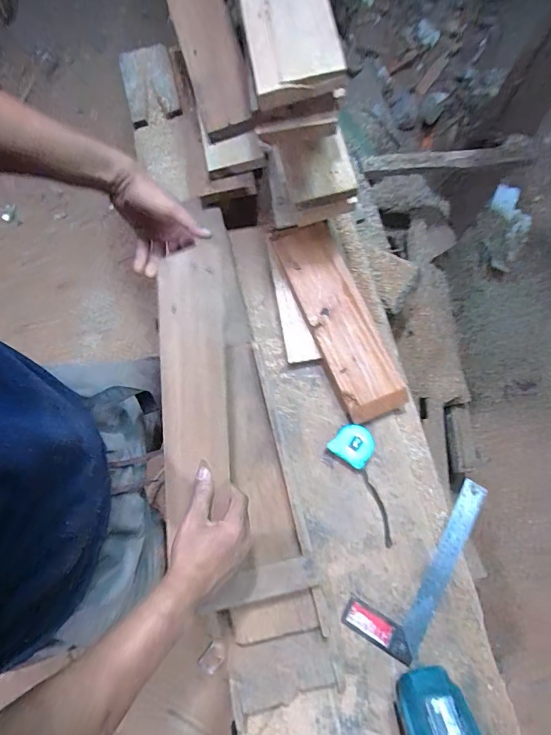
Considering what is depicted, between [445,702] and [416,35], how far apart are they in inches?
91.48

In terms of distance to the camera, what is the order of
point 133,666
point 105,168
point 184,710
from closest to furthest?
point 133,666, point 105,168, point 184,710

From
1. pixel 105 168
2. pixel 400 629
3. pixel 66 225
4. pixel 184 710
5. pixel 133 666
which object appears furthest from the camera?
pixel 66 225

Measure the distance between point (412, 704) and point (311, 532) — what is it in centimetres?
26.2

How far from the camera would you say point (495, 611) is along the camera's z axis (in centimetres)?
139.6

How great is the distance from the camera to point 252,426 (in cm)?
69.8

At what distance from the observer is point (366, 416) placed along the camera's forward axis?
740mm

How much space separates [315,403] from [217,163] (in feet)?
1.59

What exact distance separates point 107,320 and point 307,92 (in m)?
1.24

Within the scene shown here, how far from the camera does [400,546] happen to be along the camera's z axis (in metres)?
0.70

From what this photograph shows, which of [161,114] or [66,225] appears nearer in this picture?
[161,114]

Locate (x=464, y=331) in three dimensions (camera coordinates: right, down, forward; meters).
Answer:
(0.762, -0.147, 1.688)

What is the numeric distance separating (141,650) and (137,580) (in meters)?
0.20

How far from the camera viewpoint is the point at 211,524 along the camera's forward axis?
0.49 meters

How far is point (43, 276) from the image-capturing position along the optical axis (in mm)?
1638

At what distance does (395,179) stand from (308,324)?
780mm

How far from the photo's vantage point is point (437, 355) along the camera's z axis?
4.143ft

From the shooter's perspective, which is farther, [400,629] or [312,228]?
[312,228]

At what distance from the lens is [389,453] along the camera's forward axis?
0.74 metres

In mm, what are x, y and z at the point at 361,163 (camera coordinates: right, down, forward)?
(225, -531, 1089)

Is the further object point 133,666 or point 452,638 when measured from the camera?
point 452,638

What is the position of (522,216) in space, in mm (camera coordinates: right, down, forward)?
(1017, -620, 1723)

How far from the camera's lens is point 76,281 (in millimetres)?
1631
